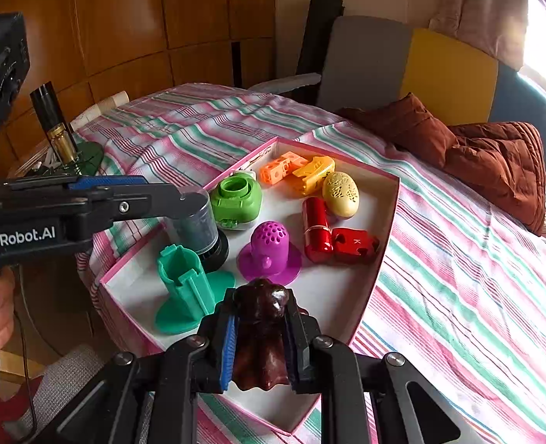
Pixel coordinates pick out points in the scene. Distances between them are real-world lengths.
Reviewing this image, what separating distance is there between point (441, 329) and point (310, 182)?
215mm

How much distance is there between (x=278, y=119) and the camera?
46.8 cm

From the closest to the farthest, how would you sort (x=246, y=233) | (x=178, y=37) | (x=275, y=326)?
1. (x=275, y=326)
2. (x=246, y=233)
3. (x=178, y=37)

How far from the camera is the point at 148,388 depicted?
5.7cm

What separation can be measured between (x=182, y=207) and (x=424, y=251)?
255 millimetres

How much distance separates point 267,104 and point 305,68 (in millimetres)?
742

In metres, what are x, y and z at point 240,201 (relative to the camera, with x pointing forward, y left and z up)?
(0.222, 0.030, 0.019)

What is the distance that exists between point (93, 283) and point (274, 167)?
0.25 metres

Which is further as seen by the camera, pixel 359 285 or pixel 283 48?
pixel 283 48

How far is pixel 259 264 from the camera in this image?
0.640 feet

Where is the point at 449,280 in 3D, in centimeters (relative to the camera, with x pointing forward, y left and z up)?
(20.6, -19.7, -6.2)

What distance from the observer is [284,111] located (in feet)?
1.67

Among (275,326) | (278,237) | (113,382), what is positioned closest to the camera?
(113,382)

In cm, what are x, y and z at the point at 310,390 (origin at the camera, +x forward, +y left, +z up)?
(6.4, -1.3, -5.5)

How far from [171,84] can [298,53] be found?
32.21 inches

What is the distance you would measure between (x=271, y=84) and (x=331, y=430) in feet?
3.07

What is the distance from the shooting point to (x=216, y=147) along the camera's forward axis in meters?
0.39

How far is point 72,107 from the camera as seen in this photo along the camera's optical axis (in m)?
0.58

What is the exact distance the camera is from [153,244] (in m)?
0.21

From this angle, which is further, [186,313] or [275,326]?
[186,313]

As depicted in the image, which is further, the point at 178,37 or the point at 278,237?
the point at 178,37

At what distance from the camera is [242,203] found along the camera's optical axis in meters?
0.22

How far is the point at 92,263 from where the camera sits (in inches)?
8.29
